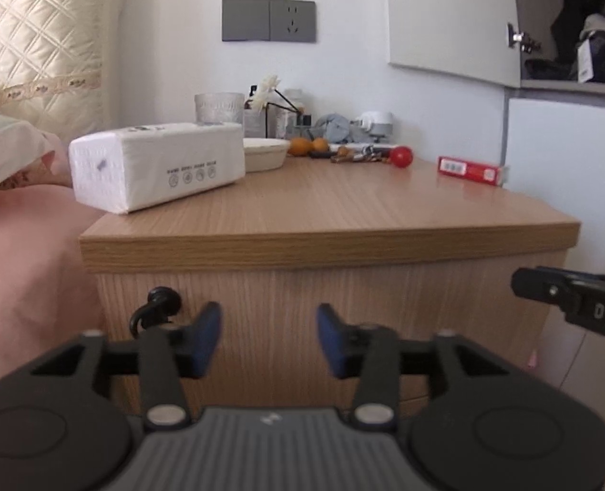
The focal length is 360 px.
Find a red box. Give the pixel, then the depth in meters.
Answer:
[471,170], 0.385 meters

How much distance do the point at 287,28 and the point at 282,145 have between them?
1.018ft

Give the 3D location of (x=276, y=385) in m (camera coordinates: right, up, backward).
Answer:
(-0.018, -0.108, -0.258)

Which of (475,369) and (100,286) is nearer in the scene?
(475,369)

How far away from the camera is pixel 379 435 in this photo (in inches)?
2.20

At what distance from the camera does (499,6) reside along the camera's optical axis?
565mm

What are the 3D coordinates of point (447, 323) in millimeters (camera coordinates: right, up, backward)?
(118, -63, -263)

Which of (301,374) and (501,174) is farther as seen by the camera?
(501,174)

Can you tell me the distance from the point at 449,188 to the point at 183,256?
0.886ft

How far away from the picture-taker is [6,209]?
0.881 ft

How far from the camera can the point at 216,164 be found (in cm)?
28.8

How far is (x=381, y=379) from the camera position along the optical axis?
7.6 centimetres

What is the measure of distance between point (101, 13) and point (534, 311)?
68.6cm

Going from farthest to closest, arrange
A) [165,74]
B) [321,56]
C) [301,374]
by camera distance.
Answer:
[321,56]
[165,74]
[301,374]

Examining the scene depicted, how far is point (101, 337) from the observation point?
0.282 ft

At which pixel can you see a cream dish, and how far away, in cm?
(264, 152), 38.3 cm

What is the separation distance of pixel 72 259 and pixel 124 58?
41.3cm

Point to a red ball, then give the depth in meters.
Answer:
(401, 155), 0.441 meters

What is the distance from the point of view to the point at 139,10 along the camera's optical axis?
0.479 m

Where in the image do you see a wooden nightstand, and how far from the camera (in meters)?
(323, 225), 0.215 meters

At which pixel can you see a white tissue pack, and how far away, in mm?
[158,165], 232 mm

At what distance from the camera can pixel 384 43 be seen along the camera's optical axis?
0.590 meters

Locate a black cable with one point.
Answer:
[154,308]
